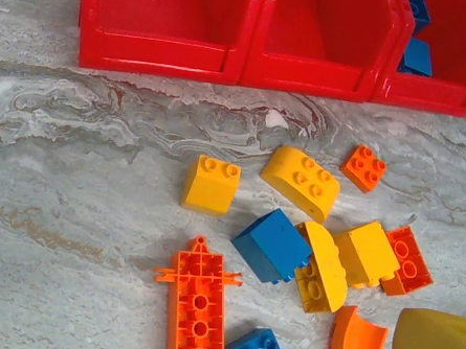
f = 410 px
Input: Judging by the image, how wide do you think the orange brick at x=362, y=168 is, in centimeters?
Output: About 3.1 cm, judging by the image.
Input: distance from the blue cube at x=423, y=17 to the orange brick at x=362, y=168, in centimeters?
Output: 17.3 cm or so.
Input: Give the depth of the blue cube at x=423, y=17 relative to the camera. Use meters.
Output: Looks like 0.391 m.
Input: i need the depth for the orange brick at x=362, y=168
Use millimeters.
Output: Close to 347 mm.
